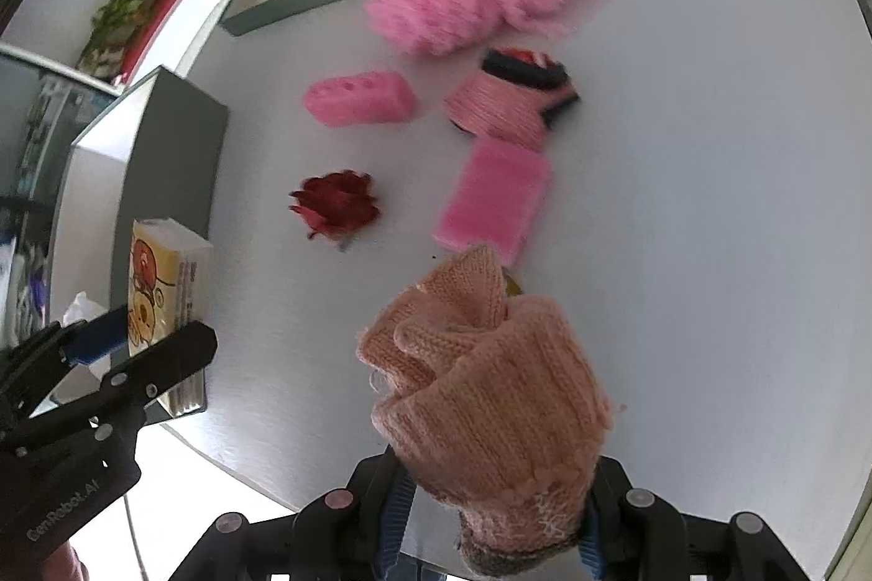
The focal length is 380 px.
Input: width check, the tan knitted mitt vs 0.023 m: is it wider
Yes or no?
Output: Yes.
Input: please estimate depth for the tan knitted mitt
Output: ~0.072 m.
